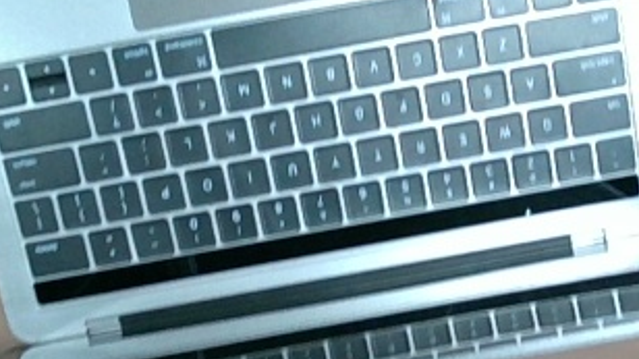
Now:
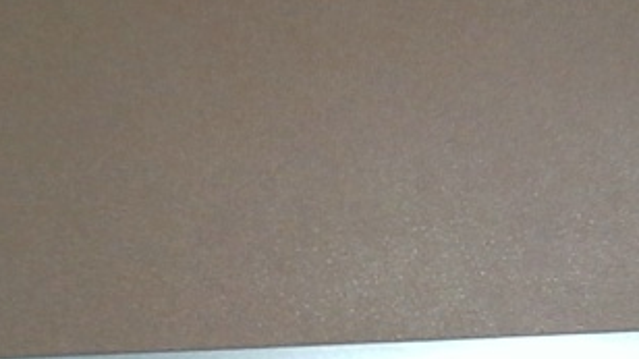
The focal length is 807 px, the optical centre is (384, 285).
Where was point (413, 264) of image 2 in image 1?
out of view
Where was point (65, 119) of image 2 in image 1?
out of view
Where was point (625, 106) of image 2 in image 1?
out of view
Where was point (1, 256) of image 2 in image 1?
out of view
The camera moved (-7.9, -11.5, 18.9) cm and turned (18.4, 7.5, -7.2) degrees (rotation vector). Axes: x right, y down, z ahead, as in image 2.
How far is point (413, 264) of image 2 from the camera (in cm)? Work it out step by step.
In image 1: out of view, so can't triangulate
Depth: about 18.2 cm
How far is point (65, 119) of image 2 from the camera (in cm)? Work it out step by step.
In image 1: out of view, so can't triangulate
Depth: about 17.3 cm
